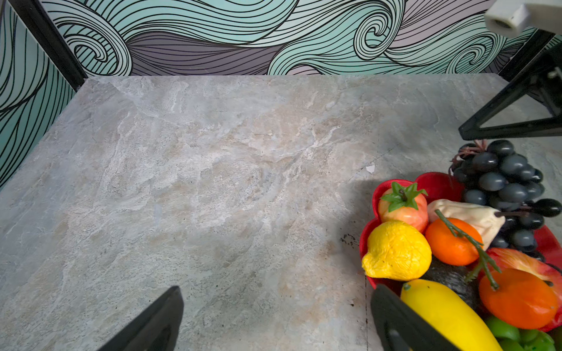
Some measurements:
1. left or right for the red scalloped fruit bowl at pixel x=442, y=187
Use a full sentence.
In this image, the red scalloped fruit bowl sits on the gripper's right.
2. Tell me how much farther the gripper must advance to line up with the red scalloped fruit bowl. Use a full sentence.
Looking down the gripper's axis, the fingertips are behind the red scalloped fruit bowl by 18.0 cm.
